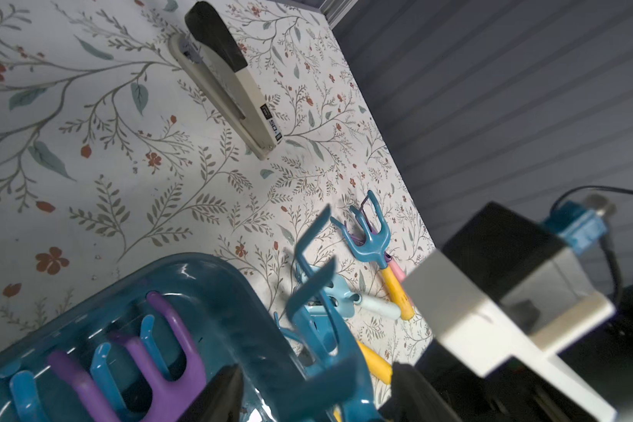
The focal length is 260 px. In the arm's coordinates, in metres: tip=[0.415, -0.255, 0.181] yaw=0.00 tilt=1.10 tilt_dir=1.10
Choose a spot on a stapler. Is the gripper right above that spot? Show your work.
Stapler: pixel (207, 53)
Going straight down, the gripper lands at: (175, 370)
Error right in the picture ~ -0.042 m, after correcting for the viewing angle (in raw pixels, the point is right of the landing spot)
Error up in the picture ~ 0.276 m
Picture right, in the arm's axes = (cos(yaw), sin(yaw)) = (cos(0.00), sin(0.00)) = (1.000, 0.000)
Picture up, in the arm's axes = (-sin(yaw), cos(yaw)) = (0.000, 1.000)
Move = error right * picture right + error up * picture up = -0.042 * (1.000, 0.000) + 0.276 * (0.000, 1.000) = (-0.042, 0.276) m
Target = tip + move = (0.415, -0.255) + (-0.042, 0.276) = (0.373, 0.021) m
Length of the move = sqrt((-0.042)**2 + 0.276**2) = 0.279 m
Lined up (within 0.02 m)? 0.279 >= 0.02, so no
